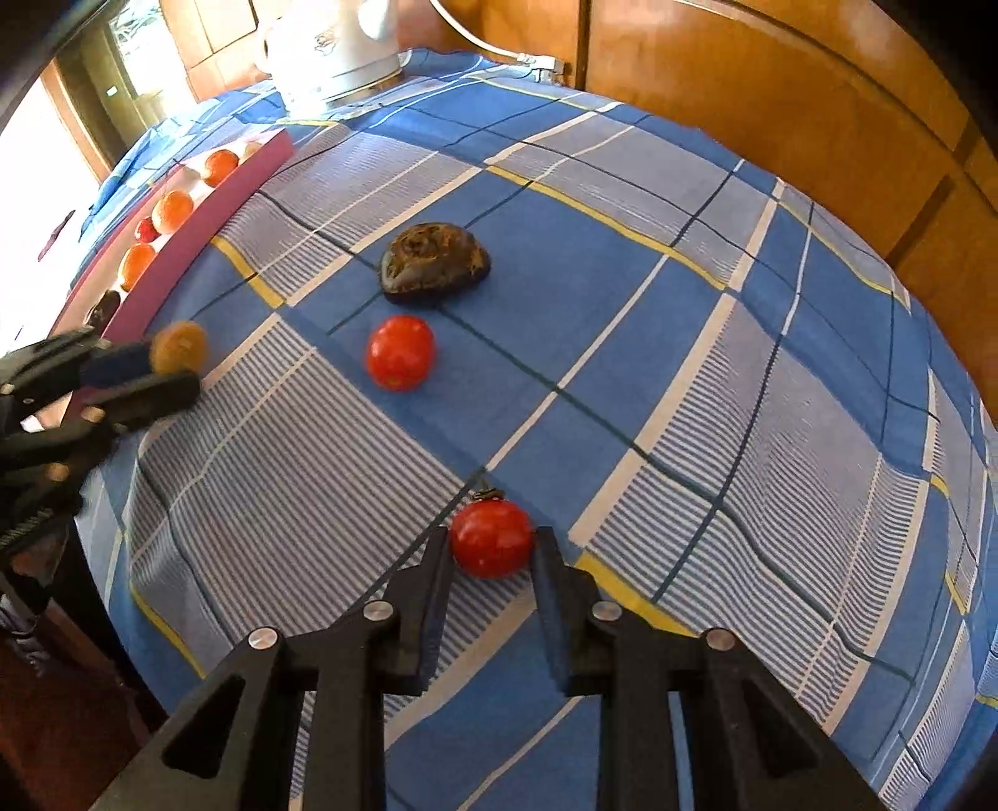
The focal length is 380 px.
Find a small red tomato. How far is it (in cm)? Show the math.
Location: (491, 537)
Endpoints: (450, 538), (534, 530)
Apparent size = √((534 - 450)² + (538 - 530)²) = 84 px
Real size ≈ 2.5 cm
Distance from the camera = focal length × real size / apparent size = 380 × 2.5 / 84 = 11.3 cm
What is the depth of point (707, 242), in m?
0.18
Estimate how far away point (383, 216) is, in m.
0.19
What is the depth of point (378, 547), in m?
0.13
